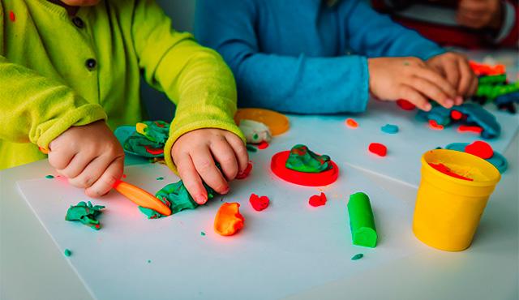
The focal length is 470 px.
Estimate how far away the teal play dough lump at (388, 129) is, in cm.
70.6
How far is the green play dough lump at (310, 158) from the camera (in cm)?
55.1
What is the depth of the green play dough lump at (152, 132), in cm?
57.9
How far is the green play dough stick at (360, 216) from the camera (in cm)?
44.8
